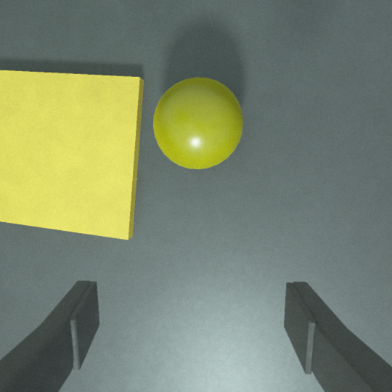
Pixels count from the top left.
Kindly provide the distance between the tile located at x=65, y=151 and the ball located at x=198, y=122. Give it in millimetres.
It's about 104 millimetres.
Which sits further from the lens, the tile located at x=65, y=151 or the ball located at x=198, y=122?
It would be the tile.
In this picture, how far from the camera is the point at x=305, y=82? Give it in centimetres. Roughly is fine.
That's 21 centimetres.
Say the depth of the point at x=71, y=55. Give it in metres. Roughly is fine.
Its depth is about 0.22 metres.
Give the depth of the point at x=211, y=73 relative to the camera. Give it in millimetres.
It's roughly 213 millimetres from the lens.
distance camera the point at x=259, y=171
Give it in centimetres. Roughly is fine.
Roughly 22 centimetres.
